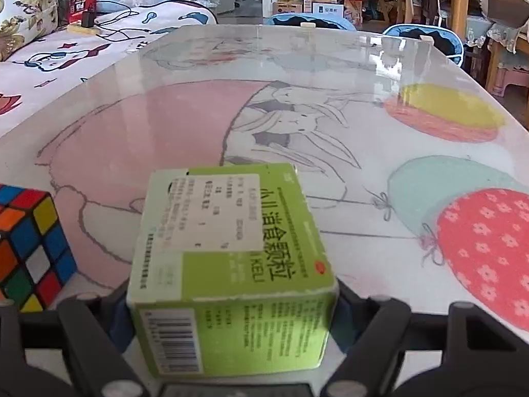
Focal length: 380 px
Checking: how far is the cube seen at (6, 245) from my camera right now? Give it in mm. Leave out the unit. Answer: 136
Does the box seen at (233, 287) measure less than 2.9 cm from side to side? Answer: no
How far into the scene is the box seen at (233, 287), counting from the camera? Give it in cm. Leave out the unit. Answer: 10.6
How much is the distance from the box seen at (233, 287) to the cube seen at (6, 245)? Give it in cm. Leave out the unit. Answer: 9.9
